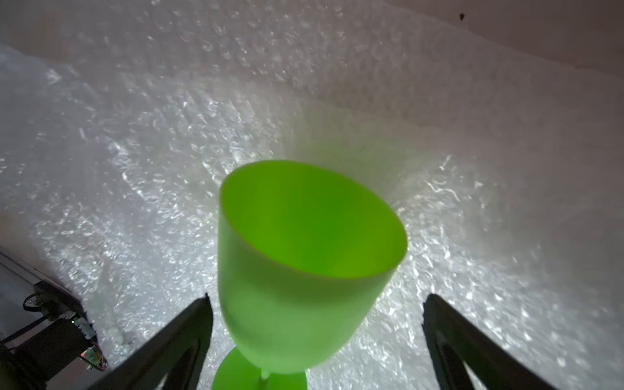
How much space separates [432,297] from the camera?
9.1cm

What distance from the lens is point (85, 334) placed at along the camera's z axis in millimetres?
342

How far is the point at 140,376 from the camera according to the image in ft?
0.198

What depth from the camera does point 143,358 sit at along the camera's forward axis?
0.209 ft

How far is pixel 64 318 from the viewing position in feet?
1.144

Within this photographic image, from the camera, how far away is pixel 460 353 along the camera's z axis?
0.241ft

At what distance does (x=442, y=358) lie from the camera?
0.083 m

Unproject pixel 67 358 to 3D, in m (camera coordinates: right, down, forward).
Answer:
(-0.362, 0.229, 0.321)

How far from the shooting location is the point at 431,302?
91mm

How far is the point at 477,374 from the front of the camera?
66mm

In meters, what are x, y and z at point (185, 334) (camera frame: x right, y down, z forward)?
(-0.047, 0.048, 0.079)
